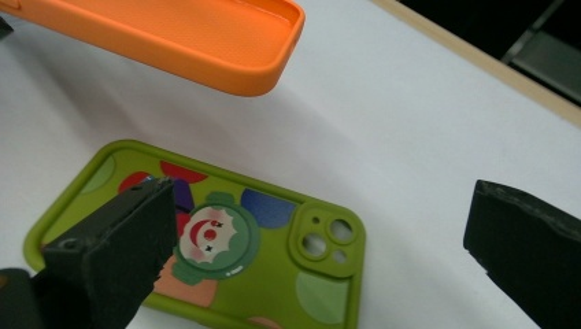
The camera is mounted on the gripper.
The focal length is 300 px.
Give the depth of the green phone case @ x=207, y=240 relative to the camera. Reply in plain English.
The green phone case @ x=207, y=240 sits about 14.4 cm away.

please estimate depth for point x=203, y=72
Reply in plain English.
Looks like 9.9 cm.

Estimate the distance between the camera and point x=226, y=213. Reply in plain English.
Close to 15.4 cm.

Which is more close to camera, point x=169, y=306 or point x=219, y=175? Reply in plain English.
The nearer one is point x=169, y=306.

Where along the depth axis is point x=494, y=288, counting from the camera? Reply in plain English.
Maybe 17.1 cm.

From where this photo was taken, how far away is point x=80, y=131? Reply in plain English.
17.7 cm.

Can you estimate how far the green phone case @ x=207, y=240 is from point x=494, y=288? Reply in plain English.
Roughly 16.4 cm.

